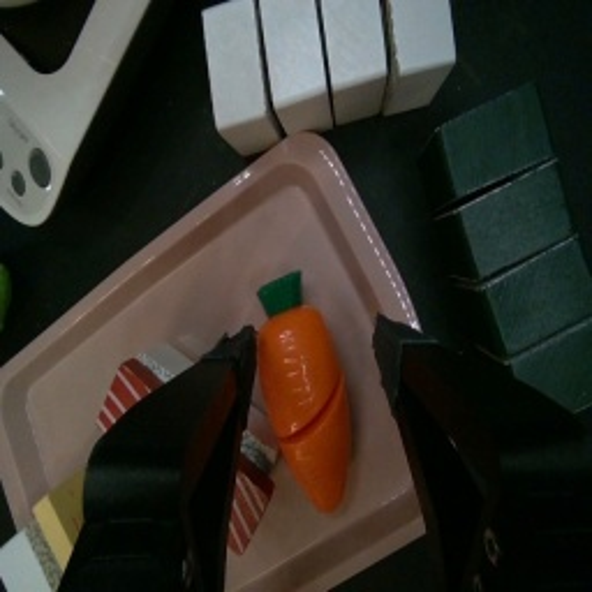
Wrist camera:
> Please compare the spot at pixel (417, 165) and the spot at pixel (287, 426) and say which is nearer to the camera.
The spot at pixel (287, 426).
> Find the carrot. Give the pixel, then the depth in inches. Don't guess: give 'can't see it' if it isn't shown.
(308, 412), 5 in
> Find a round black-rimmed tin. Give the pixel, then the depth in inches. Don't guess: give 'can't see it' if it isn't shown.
can't see it
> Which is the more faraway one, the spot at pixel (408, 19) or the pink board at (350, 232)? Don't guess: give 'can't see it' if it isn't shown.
The pink board at (350, 232).
